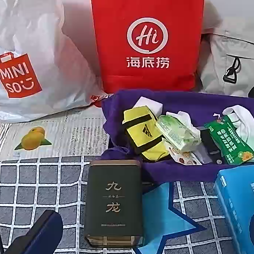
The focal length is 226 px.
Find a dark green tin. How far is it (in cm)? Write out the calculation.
Location: (114, 205)
Opposite edges: (85, 203), (141, 203)
Size in pixels = 141 - 85 = 56 px
True size ≈ 7.7 cm
Depth = focal length * true size / size in pixels = 226 * 7.7 / 56 = 31.1 cm
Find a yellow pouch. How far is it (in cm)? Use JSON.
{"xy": [143, 129], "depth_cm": 39.5}
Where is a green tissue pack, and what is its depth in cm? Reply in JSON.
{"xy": [178, 134], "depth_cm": 37.7}
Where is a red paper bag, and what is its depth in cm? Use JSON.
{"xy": [146, 36], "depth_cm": 43.1}
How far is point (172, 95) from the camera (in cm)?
49.9
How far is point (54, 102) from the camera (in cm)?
43.8
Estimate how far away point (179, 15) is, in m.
0.392
